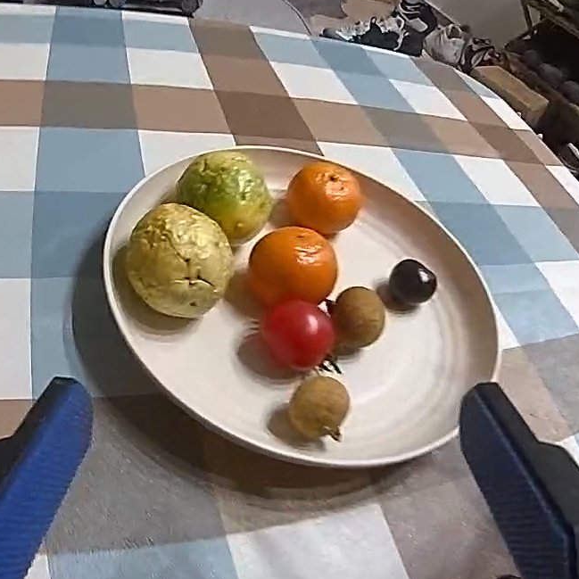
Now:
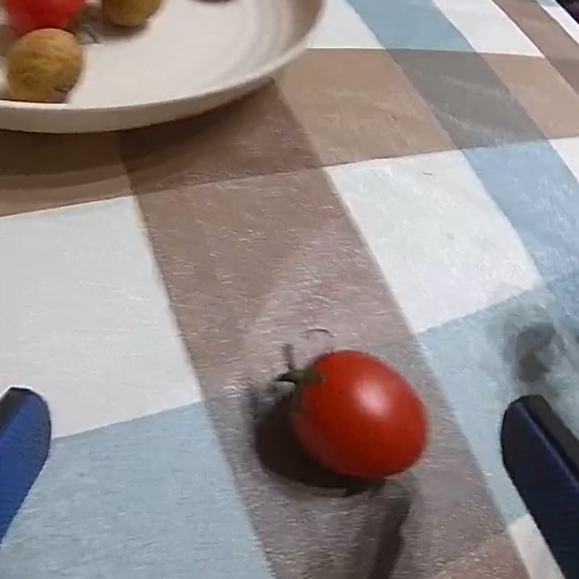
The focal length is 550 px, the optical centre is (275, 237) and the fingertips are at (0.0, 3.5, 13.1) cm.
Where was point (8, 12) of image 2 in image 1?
[259, 329]
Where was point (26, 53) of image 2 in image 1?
[316, 406]
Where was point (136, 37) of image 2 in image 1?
[359, 359]
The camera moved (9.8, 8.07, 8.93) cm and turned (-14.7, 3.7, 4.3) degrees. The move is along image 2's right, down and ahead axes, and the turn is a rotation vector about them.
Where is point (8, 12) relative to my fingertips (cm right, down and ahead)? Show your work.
Same point in image 1: (259, 329)
Lens distortion: too large to triangulate
Depth by eye ≈ 20.9 cm
Right of the camera ≈ -11.9 cm
Down from the camera ≈ -10.0 cm
From the fingertips = (right, down, depth) − fingertips = (-11.9, -10.0, 20.9) − (0.0, 3.5, 13.1) = (-11.9, -13.5, 7.8) cm
Is that point where the fingertips would close? no
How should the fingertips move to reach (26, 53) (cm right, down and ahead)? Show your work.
Same point in image 1: (316, 406)
Lens distortion: too large to triangulate
Depth by eye ≈ 18.5 cm
Right of the camera ≈ -9.5 cm
Down from the camera ≈ -7.0 cm
From the fingertips = (right, down, depth) − fingertips = (-9.5, -7.0, 18.5) − (0.0, 3.5, 13.1) = (-9.5, -10.5, 5.4) cm
Is that point where the fingertips would close? no
